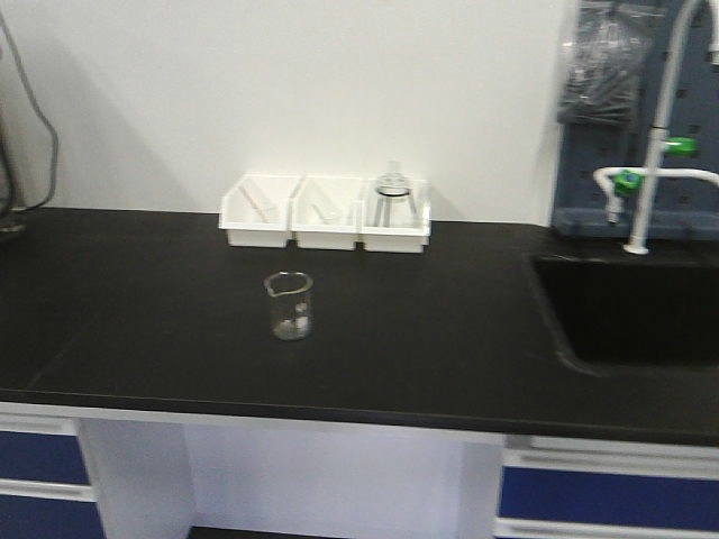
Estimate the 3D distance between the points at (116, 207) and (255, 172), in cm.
42.0
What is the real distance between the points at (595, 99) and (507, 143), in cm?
21.6
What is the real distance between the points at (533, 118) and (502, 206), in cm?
22.4
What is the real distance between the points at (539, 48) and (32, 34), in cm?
120.6
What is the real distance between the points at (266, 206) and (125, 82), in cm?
46.4
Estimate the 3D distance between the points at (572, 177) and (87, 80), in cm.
123.6
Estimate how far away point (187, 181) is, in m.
1.472
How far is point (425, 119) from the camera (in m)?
1.345
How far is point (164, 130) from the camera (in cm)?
143.1
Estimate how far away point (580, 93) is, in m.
1.218
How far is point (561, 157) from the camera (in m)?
1.339
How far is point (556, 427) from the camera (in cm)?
78.8
